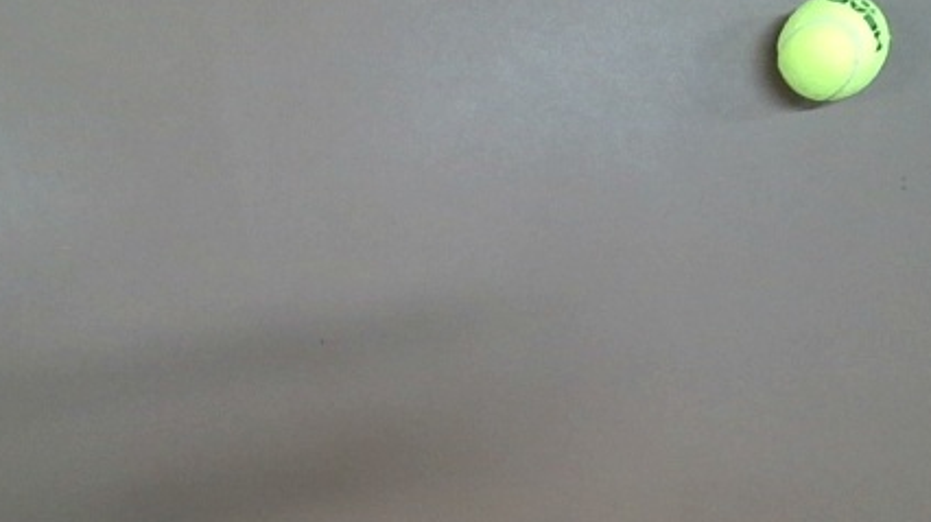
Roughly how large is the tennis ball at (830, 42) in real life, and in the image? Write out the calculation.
True span ≈ 6.5 cm
Opposite edges: (804, 3), (861, 89)
Span in pixels = sqrt((861 - 804)^2 + (89 - 3)^2) = 103 px
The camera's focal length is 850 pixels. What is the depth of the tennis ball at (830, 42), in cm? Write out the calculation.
Depth = focal length * true span / span in pixels = 850 * 6.5 / 103 = 53.6 cm
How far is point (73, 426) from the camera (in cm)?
65.4
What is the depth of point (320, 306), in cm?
62.7
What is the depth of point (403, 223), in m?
0.612
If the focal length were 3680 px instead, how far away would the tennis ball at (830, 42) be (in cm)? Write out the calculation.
Depth = focal length * true span / span in pixels = 3680 * 6.5 / 103 = 232.2 cm
